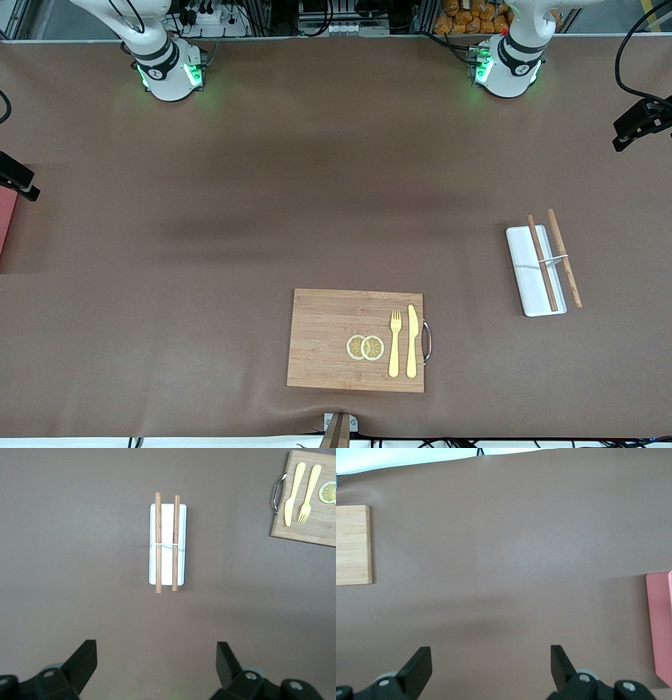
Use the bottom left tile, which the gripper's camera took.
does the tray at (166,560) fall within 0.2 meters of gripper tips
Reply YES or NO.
NO.
